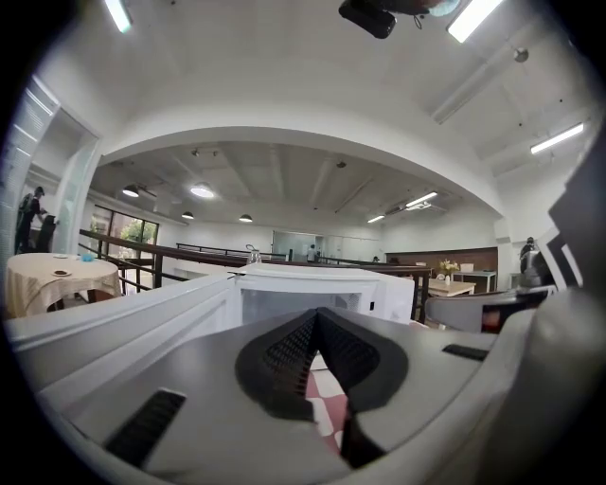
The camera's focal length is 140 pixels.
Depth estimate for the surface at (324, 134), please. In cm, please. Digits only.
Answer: 109
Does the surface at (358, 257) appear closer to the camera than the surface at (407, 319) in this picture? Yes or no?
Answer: no
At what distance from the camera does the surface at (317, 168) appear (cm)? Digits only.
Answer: 279
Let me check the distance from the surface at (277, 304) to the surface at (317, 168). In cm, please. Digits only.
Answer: 288
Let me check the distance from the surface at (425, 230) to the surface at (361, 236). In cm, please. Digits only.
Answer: 196
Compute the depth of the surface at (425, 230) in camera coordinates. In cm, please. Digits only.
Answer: 358
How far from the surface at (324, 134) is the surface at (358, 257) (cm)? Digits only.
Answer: 383
